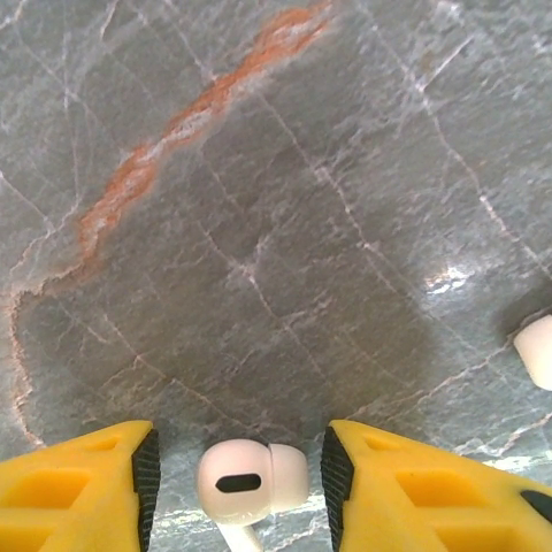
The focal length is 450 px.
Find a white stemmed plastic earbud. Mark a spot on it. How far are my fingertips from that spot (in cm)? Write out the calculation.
Where the fingertips would meet: pixel (241, 441), depth ~ 9.3 cm
White stemmed plastic earbud: pixel (248, 480), depth ~ 8.2 cm
Forward = object depth - fingertip depth = 8.2 - 9.3 = -1.1 cm
Right of the fingertips ~ 0.1 cm
Down from the fingertips ~ 0.3 cm
Total distance = sqrt(forward**2 + right**2 + down**2) = sqrt((-1.1)**2 + 0.1**2 + 0.3**2) = 1.1 cm
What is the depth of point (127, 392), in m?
0.091
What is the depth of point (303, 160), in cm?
7.2
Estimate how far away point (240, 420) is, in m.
0.091
